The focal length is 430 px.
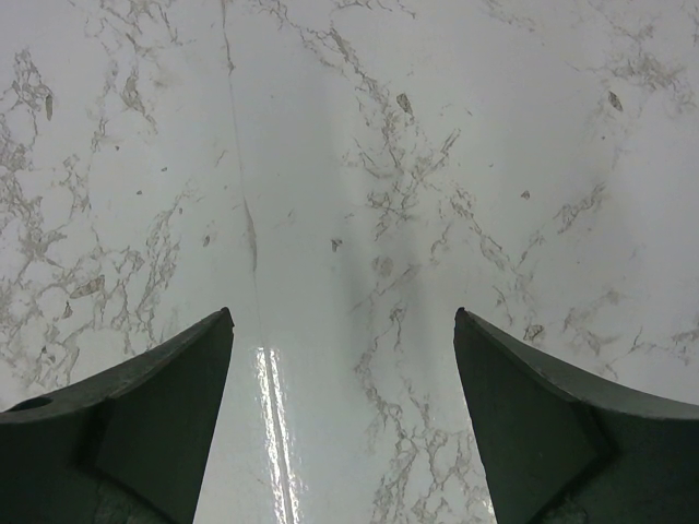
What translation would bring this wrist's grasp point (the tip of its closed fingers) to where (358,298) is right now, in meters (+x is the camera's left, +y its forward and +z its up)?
(-0.009, 0.111, -0.001)

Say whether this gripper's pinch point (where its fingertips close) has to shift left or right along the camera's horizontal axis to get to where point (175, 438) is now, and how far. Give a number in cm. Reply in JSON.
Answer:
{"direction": "left", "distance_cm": 3.9}

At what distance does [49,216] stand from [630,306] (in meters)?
0.38

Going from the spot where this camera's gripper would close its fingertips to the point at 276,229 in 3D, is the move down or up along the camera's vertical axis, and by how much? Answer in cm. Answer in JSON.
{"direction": "up", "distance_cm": 4.2}

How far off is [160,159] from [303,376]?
0.17m

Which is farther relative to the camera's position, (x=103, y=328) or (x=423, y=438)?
(x=103, y=328)

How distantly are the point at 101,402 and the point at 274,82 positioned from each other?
0.840 feet

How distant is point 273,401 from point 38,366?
0.16 meters

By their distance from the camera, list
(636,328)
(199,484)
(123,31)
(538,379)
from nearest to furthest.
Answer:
(538,379)
(199,484)
(636,328)
(123,31)

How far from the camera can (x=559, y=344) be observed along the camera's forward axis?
0.803 feet

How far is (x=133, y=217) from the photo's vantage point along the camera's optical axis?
283 millimetres

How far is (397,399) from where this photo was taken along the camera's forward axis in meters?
0.25

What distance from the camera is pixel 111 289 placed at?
27.8cm

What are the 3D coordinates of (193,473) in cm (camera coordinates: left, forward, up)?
(4.1, 11.2, -5.6)

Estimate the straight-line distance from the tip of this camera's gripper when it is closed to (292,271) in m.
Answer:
0.12

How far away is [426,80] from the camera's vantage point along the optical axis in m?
0.27

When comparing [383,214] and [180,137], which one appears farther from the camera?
[180,137]

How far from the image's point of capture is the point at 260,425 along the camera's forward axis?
0.842 feet

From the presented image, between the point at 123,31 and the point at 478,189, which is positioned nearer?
the point at 478,189

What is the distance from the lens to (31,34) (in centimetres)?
31.0

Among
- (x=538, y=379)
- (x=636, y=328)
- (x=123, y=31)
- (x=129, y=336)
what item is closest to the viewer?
(x=538, y=379)

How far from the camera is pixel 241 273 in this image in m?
0.27

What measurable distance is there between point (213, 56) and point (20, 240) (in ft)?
0.60

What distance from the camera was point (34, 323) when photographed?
0.28 m

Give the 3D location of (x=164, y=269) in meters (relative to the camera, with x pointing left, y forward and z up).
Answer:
(0.119, 0.276, -0.004)

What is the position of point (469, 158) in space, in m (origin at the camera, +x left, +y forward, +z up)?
(-0.075, 0.264, 0.065)

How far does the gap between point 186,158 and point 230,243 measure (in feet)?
0.22
